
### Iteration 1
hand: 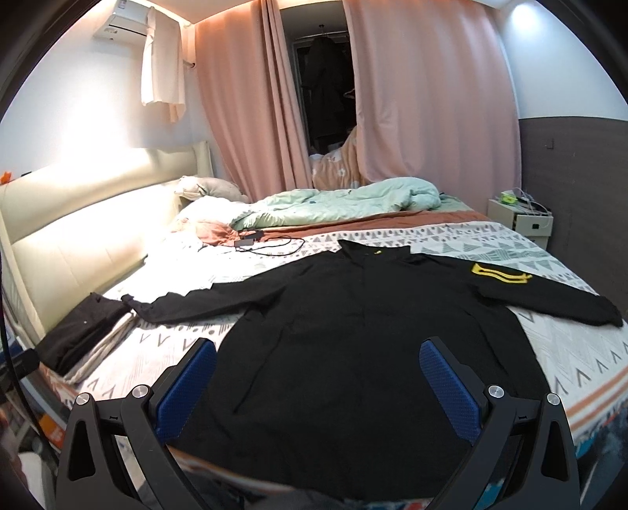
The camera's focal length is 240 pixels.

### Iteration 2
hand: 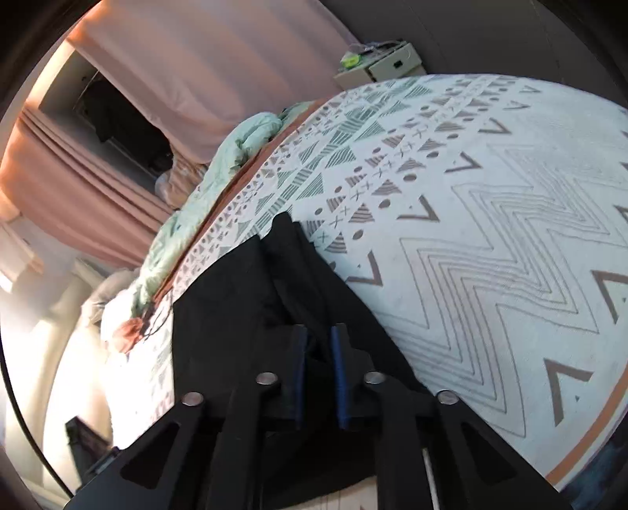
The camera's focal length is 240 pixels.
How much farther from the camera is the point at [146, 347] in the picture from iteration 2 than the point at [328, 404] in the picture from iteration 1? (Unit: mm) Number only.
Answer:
489
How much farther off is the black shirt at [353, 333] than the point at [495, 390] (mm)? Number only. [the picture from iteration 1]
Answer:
404
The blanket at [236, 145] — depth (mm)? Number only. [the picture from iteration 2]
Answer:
972
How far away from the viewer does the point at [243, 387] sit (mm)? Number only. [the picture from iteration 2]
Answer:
74
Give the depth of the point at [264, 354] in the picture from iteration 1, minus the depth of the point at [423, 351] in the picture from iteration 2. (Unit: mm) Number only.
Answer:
267
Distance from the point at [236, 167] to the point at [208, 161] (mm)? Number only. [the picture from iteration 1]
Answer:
228
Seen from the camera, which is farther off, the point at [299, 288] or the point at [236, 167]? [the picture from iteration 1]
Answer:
point at [236, 167]
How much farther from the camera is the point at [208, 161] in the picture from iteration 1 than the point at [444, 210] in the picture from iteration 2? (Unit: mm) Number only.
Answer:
1340
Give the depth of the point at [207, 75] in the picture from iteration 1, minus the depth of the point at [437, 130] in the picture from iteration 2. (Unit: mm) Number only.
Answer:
983
